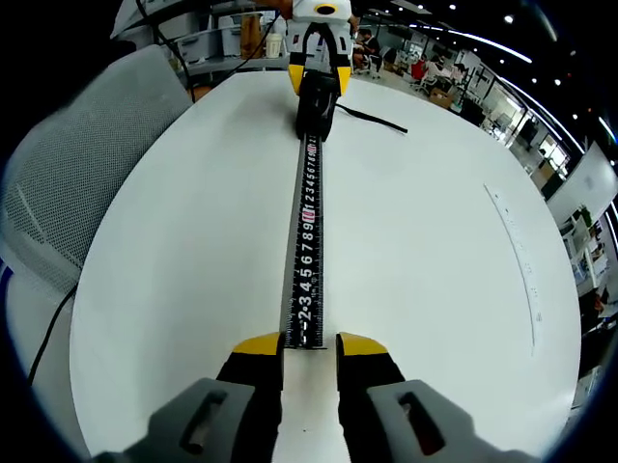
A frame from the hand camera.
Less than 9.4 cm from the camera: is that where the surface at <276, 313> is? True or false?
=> false
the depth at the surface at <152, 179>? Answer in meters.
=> 0.179 m
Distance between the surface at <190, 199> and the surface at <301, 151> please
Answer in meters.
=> 0.130 m
